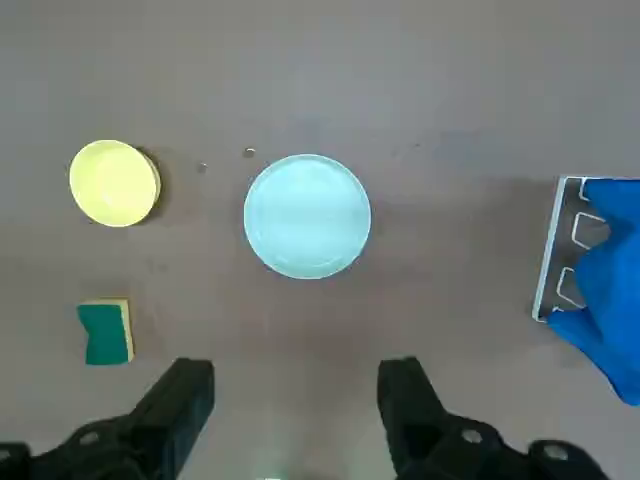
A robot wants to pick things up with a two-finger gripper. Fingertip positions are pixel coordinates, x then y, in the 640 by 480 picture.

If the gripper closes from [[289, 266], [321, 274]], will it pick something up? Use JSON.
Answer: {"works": false, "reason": "too_narrow"}

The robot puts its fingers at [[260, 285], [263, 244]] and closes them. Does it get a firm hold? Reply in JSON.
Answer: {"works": false, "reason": "finger_hits_object"}

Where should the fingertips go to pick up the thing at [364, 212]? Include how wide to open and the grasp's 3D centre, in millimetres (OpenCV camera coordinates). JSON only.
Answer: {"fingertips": [[318, 289], [320, 247]], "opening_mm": 66, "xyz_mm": [-6, 38, 592]}

